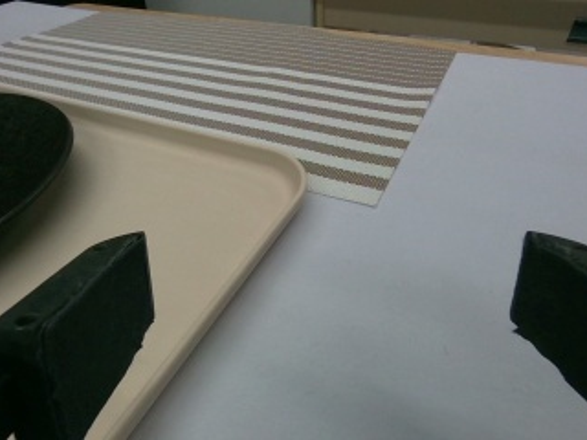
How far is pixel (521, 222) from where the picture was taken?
Maybe 194 mm.
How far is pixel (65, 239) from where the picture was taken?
Maybe 192 mm.
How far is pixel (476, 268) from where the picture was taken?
Maybe 173 mm.
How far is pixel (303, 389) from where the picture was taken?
Maybe 136 mm.
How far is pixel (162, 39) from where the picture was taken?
Maybe 426 mm.
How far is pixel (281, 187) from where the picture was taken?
Maybe 215 mm.
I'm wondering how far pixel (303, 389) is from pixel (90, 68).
It comes to 357 mm.
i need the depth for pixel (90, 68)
I'd say 365 mm.
